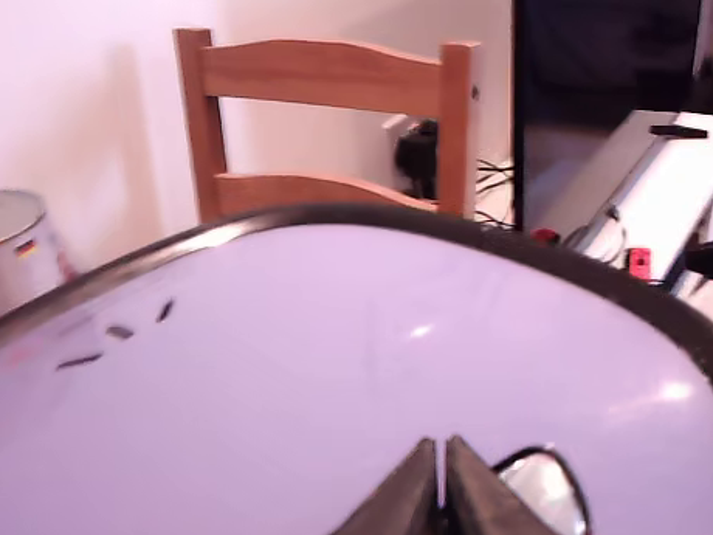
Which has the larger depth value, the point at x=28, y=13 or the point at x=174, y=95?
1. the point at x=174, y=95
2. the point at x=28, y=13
1
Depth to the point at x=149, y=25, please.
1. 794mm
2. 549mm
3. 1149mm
1
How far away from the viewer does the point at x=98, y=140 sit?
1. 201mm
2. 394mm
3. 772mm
3
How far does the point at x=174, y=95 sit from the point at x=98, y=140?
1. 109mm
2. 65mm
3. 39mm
1
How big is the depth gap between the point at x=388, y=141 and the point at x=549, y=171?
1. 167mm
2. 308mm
1
